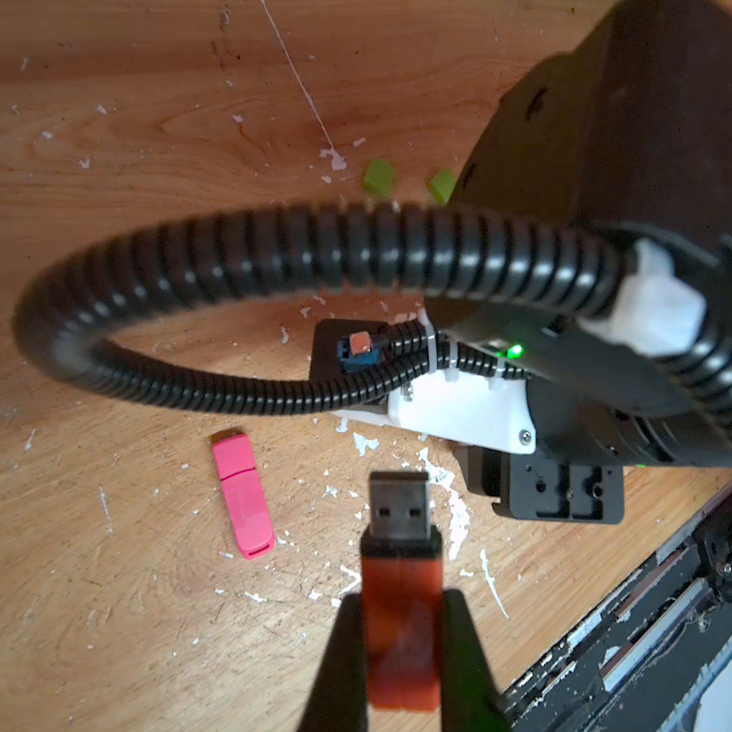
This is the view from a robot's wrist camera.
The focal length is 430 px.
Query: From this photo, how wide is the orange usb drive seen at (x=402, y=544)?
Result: 1.5 cm
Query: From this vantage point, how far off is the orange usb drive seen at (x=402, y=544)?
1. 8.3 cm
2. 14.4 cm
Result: 1. 8.3 cm
